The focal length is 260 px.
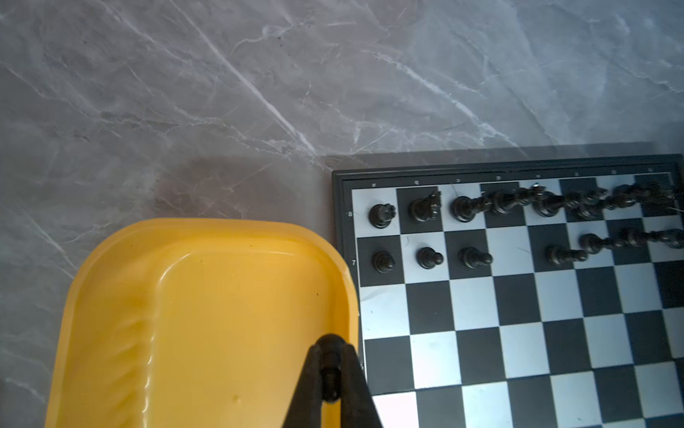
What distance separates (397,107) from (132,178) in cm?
23.9

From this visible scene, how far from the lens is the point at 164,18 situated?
9.15 inches

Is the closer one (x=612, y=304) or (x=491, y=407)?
(x=491, y=407)

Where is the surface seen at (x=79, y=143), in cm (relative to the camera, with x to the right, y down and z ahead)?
(-22.2, -5.6, 21.1)

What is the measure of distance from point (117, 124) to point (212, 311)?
0.560 feet

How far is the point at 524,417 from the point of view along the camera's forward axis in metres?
0.203

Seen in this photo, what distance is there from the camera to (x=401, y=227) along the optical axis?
0.210 meters

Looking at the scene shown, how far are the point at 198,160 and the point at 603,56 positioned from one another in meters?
0.409

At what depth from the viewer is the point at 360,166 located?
0.235 m

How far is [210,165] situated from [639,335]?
375 millimetres

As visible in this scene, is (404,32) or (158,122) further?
(404,32)

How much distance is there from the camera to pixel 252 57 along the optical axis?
0.777 ft

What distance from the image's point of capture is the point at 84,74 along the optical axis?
219 millimetres

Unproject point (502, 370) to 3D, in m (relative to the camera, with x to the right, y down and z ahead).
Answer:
(0.121, 0.111, 0.206)

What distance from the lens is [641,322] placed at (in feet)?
0.732

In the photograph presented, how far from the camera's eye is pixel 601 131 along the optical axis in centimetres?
26.6

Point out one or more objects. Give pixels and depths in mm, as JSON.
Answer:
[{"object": "black pawn", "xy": [329, 376], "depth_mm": 82}]
